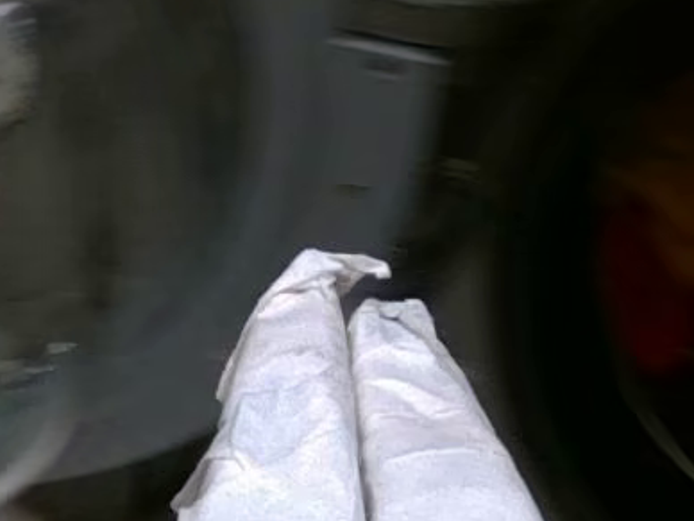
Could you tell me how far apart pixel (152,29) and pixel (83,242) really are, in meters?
Approximately 0.113 m.

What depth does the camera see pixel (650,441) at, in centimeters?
Approximately 68.0 cm.

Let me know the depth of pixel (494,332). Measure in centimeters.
Approximately 61.9 cm.

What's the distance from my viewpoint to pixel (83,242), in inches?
Approximately 20.2 in.

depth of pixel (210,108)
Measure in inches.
Approximately 18.1 in.

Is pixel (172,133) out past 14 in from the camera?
Yes.

